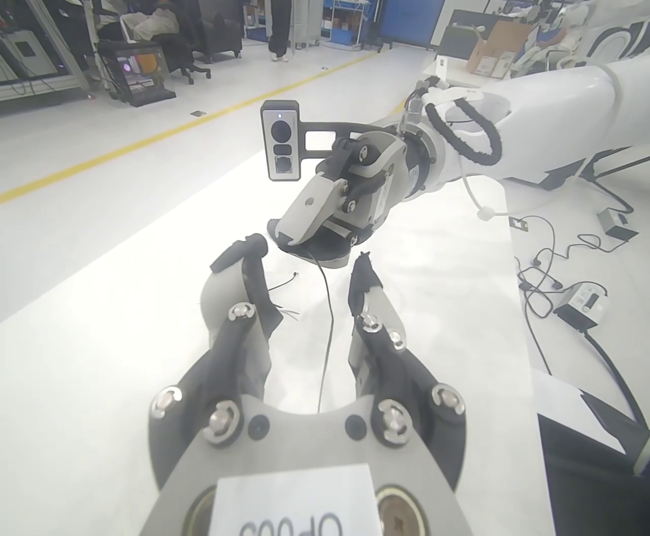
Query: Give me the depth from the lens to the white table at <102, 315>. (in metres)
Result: 0.290 m from the camera.
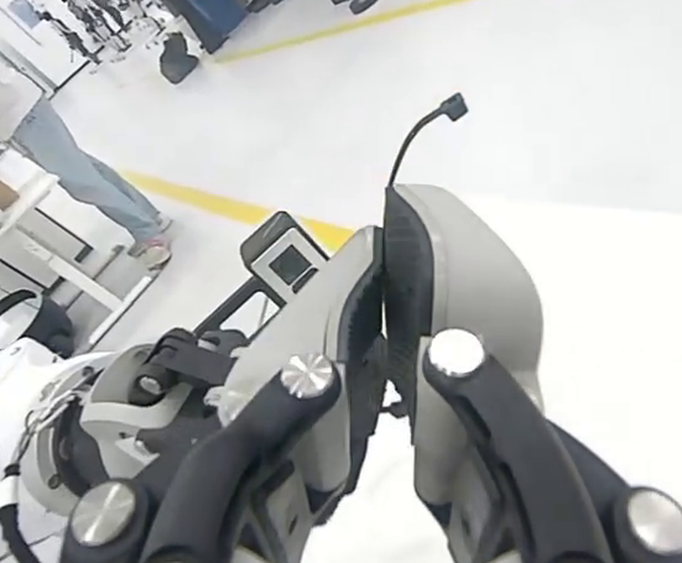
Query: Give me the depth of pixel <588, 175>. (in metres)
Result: 1.456 m from the camera.
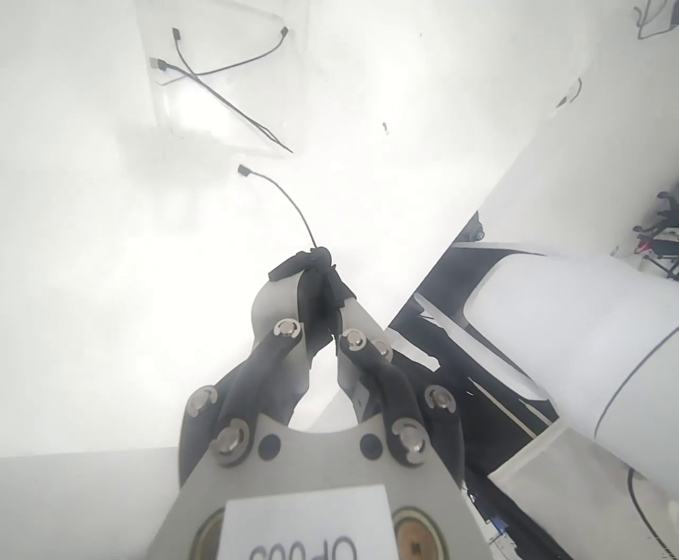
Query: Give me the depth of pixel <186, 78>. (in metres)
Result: 0.169 m from the camera.
